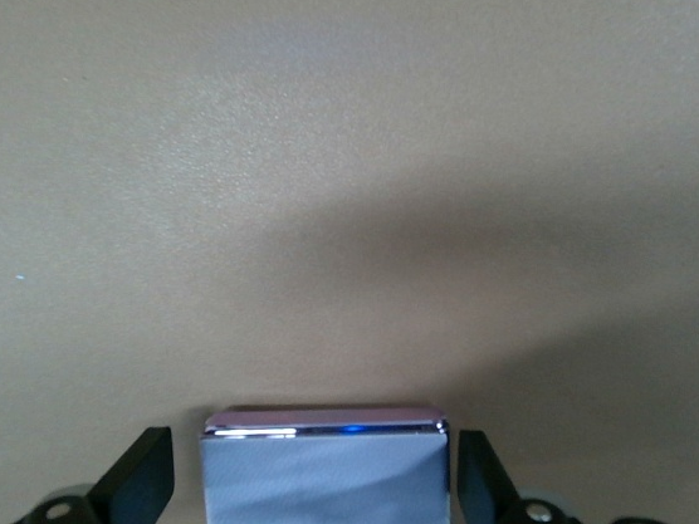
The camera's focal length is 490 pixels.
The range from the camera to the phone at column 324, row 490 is 144 millimeters.
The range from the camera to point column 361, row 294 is 151 millimeters.
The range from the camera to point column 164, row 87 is 149 millimeters.
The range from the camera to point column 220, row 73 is 147 millimeters.
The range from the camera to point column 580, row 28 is 137 millimeters.
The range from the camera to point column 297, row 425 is 146 millimeters.
